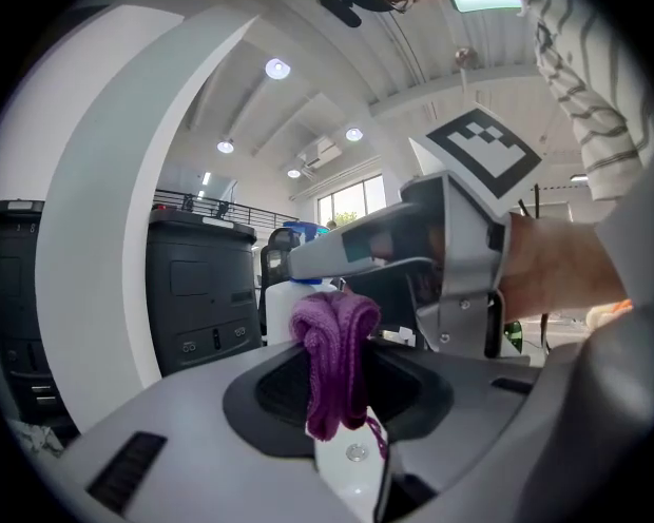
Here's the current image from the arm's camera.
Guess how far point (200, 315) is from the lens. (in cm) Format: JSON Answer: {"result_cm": 48.7}
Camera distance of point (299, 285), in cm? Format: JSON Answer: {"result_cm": 13.2}
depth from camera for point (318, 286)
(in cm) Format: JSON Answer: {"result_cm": 14.0}
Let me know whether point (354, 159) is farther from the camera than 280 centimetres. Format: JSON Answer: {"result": true}
